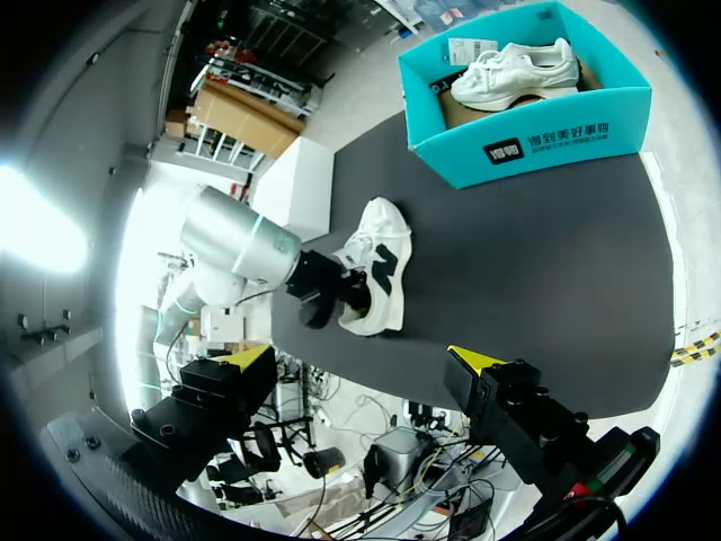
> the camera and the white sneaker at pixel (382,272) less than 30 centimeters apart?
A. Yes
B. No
B
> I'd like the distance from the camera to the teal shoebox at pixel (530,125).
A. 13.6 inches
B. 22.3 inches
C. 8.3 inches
C
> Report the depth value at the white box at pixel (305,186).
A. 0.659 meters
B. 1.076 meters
A
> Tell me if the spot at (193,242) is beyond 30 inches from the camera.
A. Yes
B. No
B
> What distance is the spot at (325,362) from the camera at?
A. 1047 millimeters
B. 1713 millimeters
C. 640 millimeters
C
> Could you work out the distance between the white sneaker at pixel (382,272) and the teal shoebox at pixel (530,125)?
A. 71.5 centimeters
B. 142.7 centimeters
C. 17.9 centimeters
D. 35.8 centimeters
D
